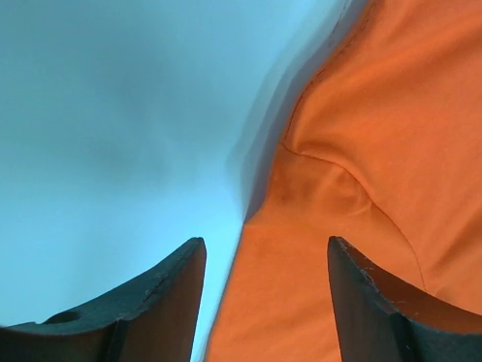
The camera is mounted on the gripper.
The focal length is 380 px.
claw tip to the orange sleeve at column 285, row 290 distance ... 3in
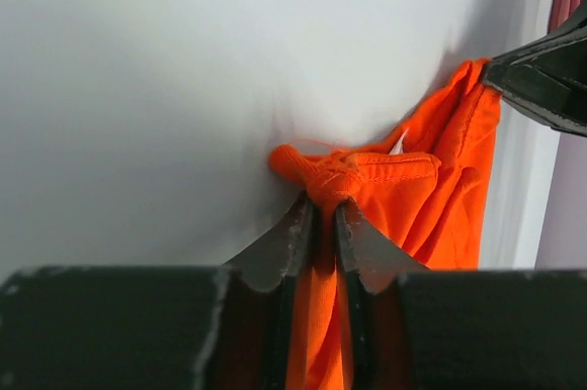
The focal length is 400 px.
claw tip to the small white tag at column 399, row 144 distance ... 3in
